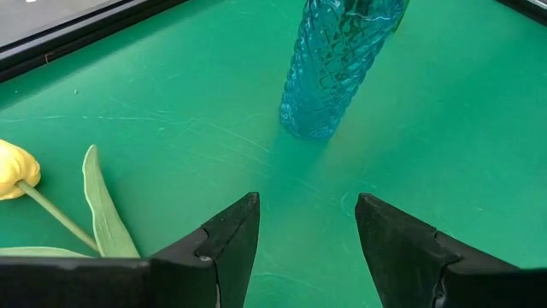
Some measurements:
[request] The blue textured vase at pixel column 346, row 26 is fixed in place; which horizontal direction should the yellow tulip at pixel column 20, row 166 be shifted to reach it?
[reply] Right
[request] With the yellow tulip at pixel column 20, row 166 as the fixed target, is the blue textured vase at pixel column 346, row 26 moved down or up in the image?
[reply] Down
